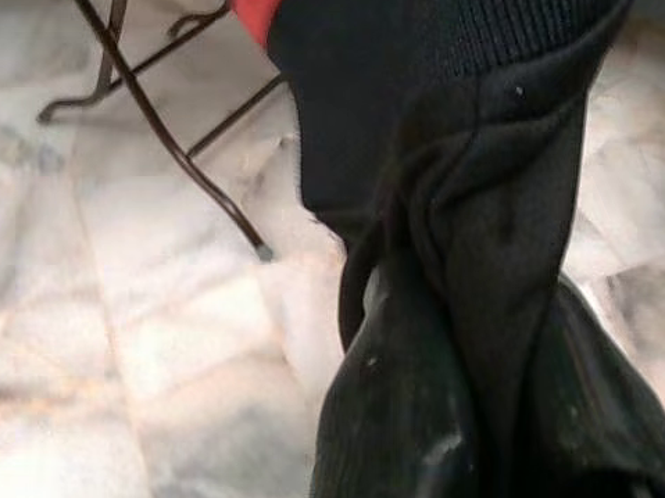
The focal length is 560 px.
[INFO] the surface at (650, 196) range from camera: 106.4 centimeters.
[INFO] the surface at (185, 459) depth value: 81.5 centimeters.
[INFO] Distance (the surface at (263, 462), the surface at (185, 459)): 11.0 centimeters.
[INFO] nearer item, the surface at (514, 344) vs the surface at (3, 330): The surface at (514, 344).
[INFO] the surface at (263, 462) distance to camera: 81.0 centimeters.
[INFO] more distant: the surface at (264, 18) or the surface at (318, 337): The surface at (318, 337).
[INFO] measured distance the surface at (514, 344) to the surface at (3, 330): 103.8 centimeters.
